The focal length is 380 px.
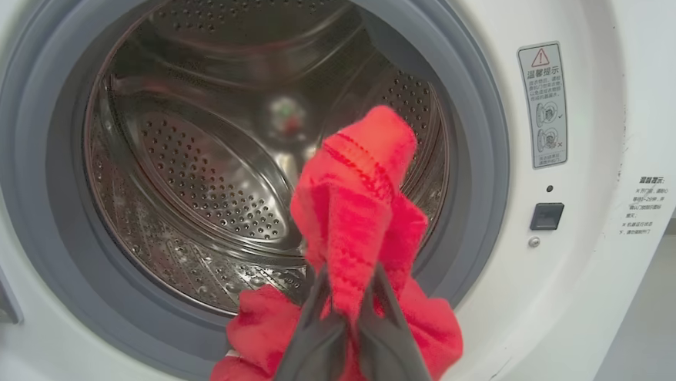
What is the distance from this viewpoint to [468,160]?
25.1cm

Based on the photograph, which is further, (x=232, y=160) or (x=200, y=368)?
(x=232, y=160)

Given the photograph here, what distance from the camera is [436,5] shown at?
20.4cm

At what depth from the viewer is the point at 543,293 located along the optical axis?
0.299 metres

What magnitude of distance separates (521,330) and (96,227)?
0.354 meters

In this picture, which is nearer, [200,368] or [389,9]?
[389,9]

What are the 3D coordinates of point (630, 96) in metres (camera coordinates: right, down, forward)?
(0.180, -0.058, 0.222)

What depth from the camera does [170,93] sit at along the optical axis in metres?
0.507

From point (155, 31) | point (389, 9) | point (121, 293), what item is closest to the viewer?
point (389, 9)

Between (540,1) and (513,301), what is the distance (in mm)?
222

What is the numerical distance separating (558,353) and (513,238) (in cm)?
12.4

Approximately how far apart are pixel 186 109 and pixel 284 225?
0.756 ft

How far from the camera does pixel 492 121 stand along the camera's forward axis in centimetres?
23.7

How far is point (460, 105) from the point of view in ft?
0.754

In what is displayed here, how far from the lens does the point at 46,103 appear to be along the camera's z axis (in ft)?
0.678

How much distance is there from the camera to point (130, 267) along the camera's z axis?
1.064 ft

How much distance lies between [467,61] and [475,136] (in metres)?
0.048

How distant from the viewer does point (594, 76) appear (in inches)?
8.96

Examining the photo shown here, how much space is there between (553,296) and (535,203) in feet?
0.287

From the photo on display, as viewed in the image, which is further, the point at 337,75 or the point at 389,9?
the point at 337,75

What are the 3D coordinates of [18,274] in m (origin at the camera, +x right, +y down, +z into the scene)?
(-0.213, 0.056, 0.249)

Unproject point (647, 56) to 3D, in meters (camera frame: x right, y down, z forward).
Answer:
(0.183, -0.079, 0.213)

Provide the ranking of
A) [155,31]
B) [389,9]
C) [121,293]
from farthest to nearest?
[155,31]
[121,293]
[389,9]
